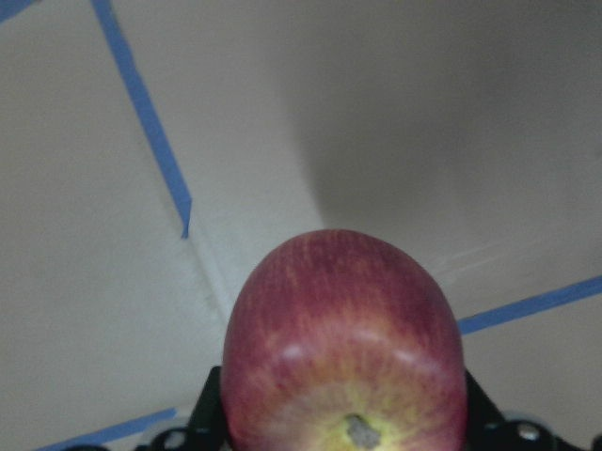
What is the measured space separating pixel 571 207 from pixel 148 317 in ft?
0.776

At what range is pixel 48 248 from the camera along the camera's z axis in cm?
24.5

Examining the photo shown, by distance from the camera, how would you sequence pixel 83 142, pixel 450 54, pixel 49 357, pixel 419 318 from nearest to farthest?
pixel 419 318, pixel 450 54, pixel 83 142, pixel 49 357

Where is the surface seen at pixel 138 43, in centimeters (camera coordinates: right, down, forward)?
(-8.1, -8.9, 21.4)

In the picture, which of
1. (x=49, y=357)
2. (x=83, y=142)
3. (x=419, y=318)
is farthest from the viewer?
(x=49, y=357)

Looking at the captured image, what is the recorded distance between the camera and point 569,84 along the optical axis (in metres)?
0.208

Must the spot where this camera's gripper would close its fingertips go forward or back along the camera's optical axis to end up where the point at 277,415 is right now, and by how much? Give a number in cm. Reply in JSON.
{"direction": "back", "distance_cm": 3.8}

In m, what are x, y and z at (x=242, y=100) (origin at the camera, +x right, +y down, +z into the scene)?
(-0.030, -0.063, 0.219)

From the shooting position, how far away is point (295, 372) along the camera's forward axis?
0.395 ft

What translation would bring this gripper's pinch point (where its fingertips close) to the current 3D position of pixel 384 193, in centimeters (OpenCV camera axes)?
(3.0, -7.4, 6.7)

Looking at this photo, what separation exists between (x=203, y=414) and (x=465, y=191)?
0.546ft

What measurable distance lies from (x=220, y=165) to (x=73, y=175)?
0.262 feet

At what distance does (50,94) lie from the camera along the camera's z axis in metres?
0.223

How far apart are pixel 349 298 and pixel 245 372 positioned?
3.7cm

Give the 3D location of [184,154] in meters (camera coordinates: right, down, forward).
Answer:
(-0.061, -0.037, 0.227)

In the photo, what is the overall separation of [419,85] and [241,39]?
89mm

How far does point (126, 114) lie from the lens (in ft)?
0.734

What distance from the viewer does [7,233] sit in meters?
0.244

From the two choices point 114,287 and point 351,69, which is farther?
point 114,287

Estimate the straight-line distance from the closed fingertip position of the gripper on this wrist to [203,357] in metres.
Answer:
0.121

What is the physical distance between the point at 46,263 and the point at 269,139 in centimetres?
14.6

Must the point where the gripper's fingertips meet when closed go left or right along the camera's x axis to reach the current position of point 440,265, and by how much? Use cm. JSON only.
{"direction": "right", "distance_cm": 6.2}

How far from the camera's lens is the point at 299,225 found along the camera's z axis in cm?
23.4

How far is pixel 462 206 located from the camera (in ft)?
0.741

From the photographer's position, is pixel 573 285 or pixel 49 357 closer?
pixel 573 285

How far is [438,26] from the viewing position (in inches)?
8.08
